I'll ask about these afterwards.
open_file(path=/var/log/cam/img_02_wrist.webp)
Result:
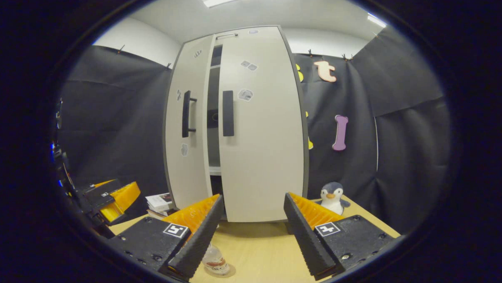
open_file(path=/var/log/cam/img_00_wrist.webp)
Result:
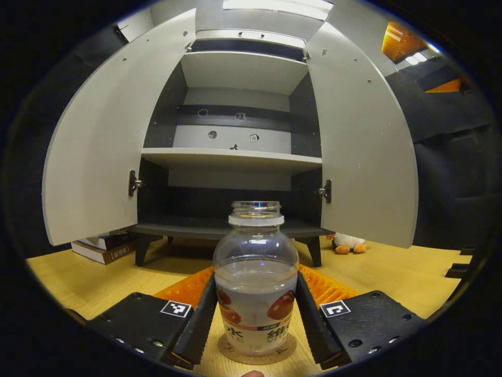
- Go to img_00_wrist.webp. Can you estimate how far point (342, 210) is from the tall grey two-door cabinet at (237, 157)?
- Roughly 26.3 cm.
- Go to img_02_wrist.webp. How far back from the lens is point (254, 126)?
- Roughly 35.5 cm.
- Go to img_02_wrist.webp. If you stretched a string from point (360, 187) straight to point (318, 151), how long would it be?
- Roughly 59.5 cm.
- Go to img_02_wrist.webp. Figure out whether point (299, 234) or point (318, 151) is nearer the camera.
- Point (299, 234).
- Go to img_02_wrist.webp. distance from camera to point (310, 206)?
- Roughly 10.5 cm.
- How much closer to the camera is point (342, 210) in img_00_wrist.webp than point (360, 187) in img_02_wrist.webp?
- 50.1 cm.
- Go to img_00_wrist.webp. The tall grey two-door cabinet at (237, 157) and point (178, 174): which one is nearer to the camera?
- The tall grey two-door cabinet at (237, 157).
